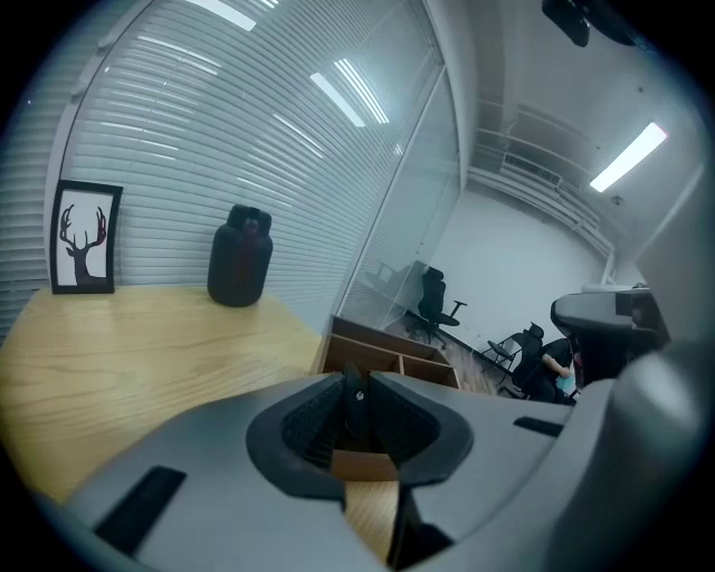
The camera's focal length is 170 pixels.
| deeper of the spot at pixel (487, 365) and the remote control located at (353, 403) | spot at pixel (487, 365) |
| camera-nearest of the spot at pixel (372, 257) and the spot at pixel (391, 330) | spot at pixel (372, 257) |
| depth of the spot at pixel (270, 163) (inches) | 14.3 |
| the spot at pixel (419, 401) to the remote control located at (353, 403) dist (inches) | 1.9 |
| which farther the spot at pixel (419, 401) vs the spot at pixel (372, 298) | spot at pixel (372, 298) |
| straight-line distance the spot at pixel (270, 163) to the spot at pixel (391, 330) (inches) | 82.3 |
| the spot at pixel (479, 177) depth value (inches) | 82.3 |
